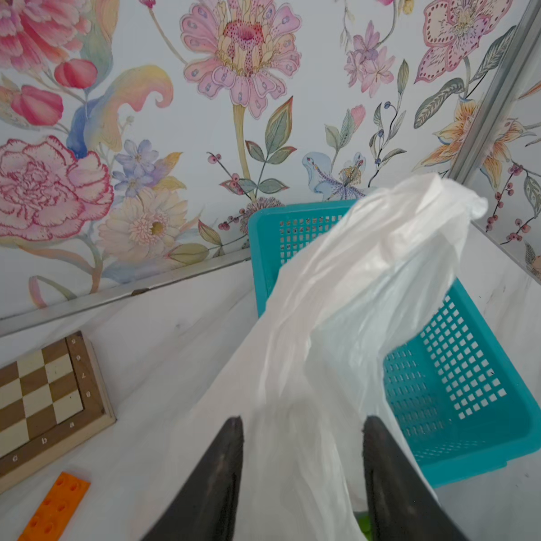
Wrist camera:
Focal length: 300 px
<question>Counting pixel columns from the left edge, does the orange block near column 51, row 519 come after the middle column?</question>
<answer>no</answer>
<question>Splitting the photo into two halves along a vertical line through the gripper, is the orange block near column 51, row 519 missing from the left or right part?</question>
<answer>right</answer>
